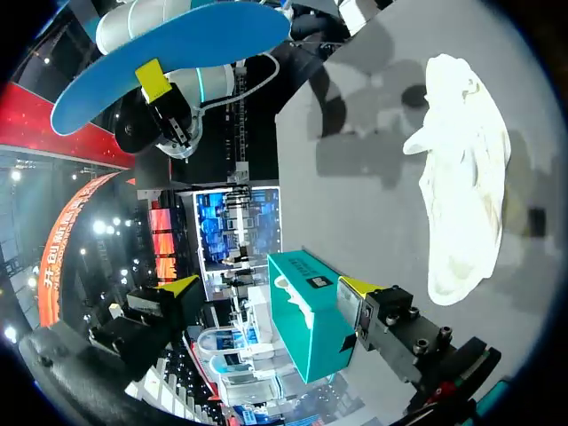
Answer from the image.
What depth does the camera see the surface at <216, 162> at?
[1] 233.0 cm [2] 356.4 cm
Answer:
1
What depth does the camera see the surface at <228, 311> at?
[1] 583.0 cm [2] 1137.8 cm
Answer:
1
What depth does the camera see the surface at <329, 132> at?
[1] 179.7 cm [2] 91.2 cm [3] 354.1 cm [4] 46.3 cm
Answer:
4
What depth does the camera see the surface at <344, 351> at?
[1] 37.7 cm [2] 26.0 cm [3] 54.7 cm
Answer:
1
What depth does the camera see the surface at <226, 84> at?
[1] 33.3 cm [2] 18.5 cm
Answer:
1
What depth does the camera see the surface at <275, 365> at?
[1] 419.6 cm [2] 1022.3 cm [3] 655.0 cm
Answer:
1
